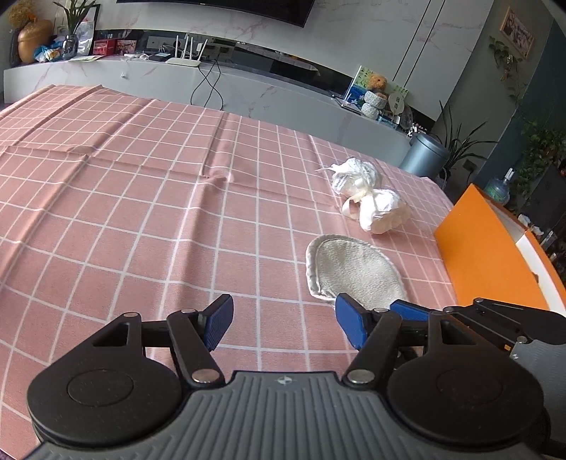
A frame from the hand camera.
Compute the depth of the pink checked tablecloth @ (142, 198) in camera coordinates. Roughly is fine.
25 cm
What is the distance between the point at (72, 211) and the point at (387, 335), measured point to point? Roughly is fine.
29 cm
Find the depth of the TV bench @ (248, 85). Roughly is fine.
127 cm
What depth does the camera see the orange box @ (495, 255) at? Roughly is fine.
26 cm
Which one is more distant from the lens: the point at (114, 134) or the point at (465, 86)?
the point at (465, 86)
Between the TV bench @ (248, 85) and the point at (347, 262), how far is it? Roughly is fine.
134 cm
